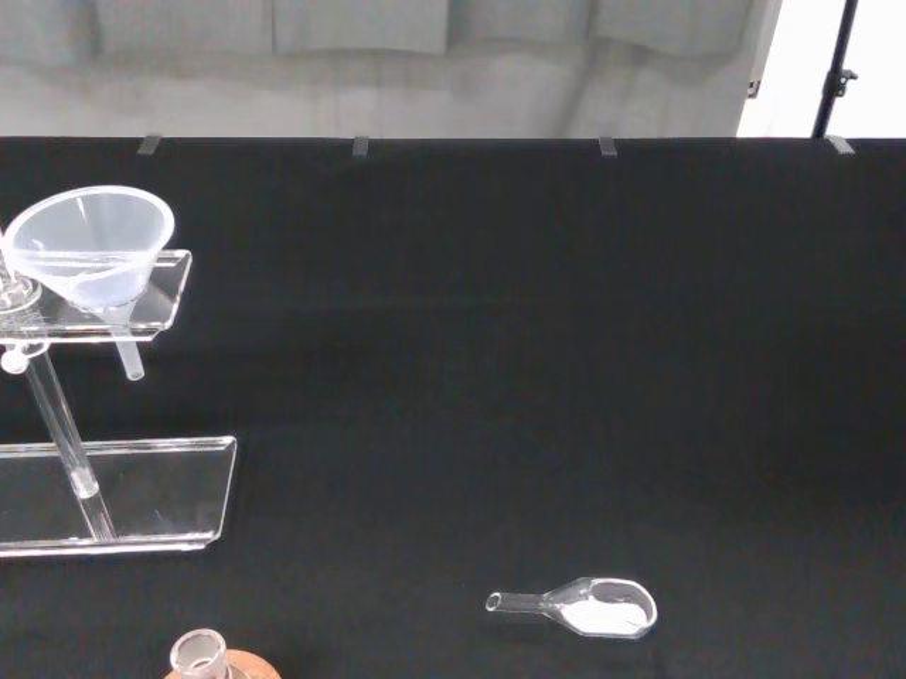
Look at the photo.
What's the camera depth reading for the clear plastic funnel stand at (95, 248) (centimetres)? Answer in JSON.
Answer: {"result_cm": 50.9}
